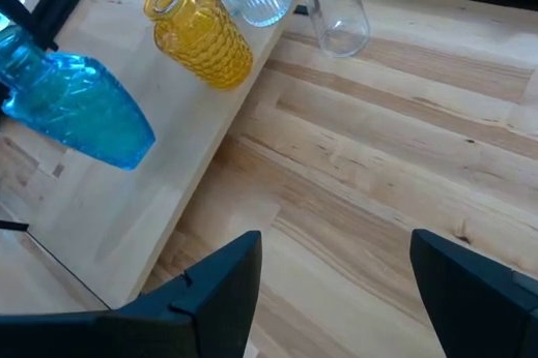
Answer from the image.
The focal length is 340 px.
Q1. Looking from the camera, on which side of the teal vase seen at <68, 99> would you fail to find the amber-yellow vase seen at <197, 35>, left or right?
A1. Left

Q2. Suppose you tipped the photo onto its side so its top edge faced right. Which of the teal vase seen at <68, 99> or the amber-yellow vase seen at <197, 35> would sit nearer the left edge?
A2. The teal vase

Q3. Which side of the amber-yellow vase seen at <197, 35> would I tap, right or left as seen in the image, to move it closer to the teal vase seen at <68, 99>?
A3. Right

